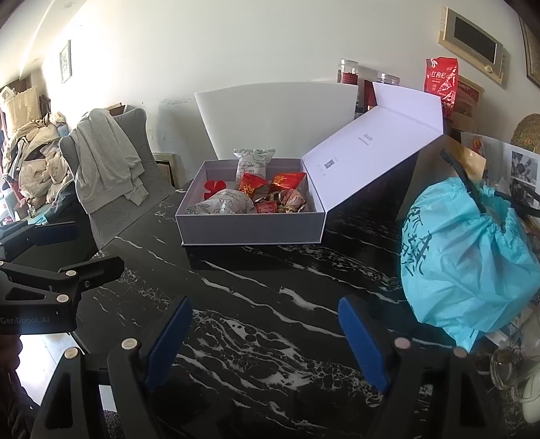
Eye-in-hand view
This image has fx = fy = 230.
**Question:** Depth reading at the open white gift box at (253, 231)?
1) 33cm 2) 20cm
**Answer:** 1

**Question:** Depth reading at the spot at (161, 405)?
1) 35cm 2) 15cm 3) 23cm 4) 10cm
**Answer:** 2

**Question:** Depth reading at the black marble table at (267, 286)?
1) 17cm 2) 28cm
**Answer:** 2

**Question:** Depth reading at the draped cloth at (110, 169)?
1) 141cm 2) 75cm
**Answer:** 2

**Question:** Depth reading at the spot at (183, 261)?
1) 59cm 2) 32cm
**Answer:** 2

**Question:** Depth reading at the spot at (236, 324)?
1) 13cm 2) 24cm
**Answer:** 2

